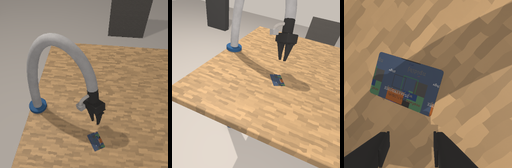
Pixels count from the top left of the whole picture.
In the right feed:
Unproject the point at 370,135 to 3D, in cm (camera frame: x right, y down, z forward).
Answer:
(-7.3, 6.5, 21.4)

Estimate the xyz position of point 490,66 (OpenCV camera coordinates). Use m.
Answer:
(0.062, -0.017, 0.162)

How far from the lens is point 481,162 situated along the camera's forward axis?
0.172m

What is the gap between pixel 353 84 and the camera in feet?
0.718

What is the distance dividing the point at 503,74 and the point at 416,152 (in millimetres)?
128

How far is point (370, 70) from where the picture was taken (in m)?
0.209

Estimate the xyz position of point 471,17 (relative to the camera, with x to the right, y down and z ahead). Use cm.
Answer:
(4.6, -6.9, 16.5)

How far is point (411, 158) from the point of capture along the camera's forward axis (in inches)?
7.75

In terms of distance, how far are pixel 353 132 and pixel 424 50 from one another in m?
0.144

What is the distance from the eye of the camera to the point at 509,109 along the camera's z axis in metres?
0.160

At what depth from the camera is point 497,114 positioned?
163 millimetres

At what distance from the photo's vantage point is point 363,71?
8.37 inches

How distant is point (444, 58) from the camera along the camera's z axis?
0.177 m

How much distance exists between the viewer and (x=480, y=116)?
169 millimetres
